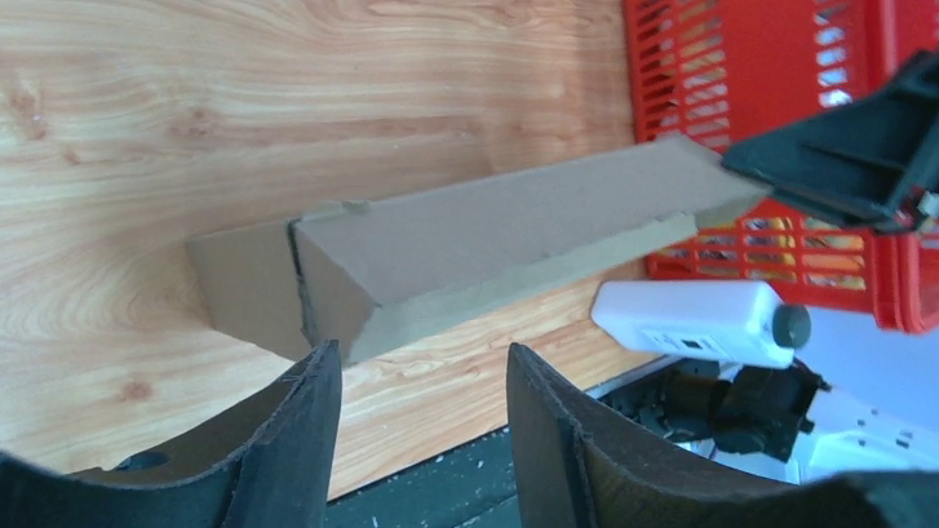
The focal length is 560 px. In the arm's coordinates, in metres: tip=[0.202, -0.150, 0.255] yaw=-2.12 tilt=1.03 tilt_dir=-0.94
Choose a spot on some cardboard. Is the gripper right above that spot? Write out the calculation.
Cardboard: at (371, 273)
Going straight down, the gripper lands at: (371, 341)
Offset right in the image ≈ 0.001 m
Offset up in the image ≈ 0.021 m
Image right, in the arm's axes = (cos(yaw), sin(yaw)) = (cos(-2.12), sin(-2.12)) = (-0.522, -0.853)
Image up, in the arm's axes = (-sin(yaw), cos(yaw)) = (0.853, -0.522)
Move = offset right * image right + offset up * image up = 0.001 * (-0.522, -0.853) + 0.021 * (0.853, -0.522) = (0.017, -0.012) m
New position = tip + move = (0.202, -0.150) + (0.017, -0.012) = (0.219, -0.162) m
Distance to move = sqrt(0.017^2 + (-0.012)^2) = 0.021 m
Lined up (within 0.02 m)? 0.021 >= 0.02, so no
